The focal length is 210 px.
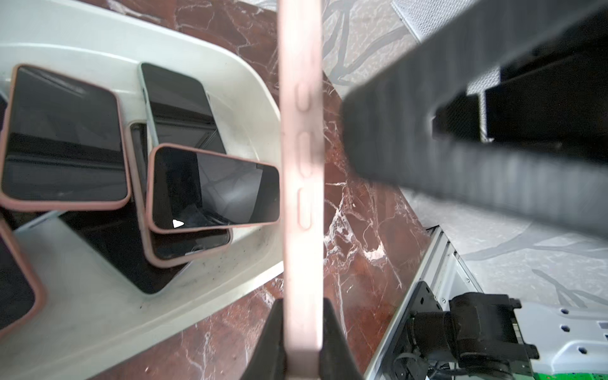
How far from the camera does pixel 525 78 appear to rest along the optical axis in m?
0.10

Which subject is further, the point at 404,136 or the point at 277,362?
the point at 277,362

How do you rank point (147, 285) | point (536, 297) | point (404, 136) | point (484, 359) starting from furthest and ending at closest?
point (536, 297) > point (484, 359) > point (147, 285) > point (404, 136)

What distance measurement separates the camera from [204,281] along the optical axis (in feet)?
0.74

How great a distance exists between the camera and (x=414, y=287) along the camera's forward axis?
1.382 feet

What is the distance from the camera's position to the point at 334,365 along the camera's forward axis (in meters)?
0.06

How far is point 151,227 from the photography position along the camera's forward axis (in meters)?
0.17

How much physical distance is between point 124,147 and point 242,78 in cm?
17.0

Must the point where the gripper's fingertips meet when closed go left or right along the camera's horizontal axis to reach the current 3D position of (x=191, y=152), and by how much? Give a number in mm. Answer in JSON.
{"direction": "left", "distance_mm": 105}

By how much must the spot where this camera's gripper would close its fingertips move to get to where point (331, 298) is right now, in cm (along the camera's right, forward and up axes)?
(4.2, 21.3, -9.8)

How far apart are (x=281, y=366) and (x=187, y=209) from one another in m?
0.17

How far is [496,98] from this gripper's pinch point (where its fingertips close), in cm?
14.0

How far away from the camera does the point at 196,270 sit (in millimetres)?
229

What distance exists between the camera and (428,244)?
520mm

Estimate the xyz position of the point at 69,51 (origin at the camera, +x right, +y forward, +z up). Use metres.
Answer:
(-0.236, 0.215, 0.130)

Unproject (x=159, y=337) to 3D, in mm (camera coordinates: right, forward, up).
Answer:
(-90, 134, -88)

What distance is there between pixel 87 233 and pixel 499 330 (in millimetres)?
443

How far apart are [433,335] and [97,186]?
17.58 inches

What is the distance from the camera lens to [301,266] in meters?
0.06

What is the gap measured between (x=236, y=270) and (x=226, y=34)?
0.43m

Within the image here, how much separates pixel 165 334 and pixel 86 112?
0.21 m

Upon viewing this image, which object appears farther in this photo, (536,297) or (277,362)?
(536,297)

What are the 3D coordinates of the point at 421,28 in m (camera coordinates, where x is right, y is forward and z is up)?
(0.249, 0.445, 0.315)

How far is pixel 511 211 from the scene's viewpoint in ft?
0.12

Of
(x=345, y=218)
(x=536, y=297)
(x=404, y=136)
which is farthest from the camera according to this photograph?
(x=536, y=297)

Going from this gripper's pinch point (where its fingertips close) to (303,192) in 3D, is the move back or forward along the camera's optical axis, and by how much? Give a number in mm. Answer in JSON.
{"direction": "back", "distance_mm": 38}

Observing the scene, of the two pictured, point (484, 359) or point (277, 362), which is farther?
point (484, 359)
